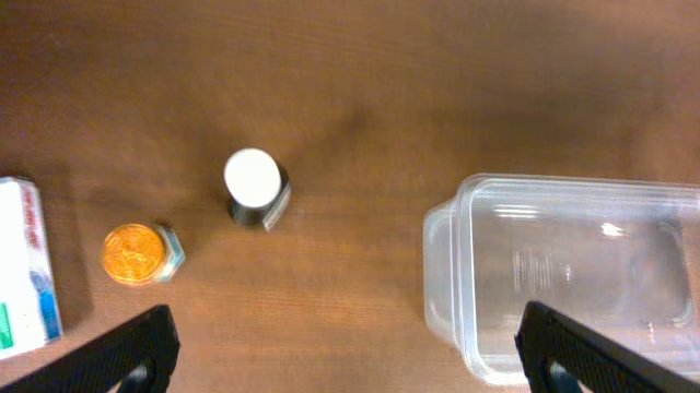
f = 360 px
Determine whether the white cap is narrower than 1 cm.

no

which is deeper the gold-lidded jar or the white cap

gold-lidded jar

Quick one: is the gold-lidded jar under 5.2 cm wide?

yes

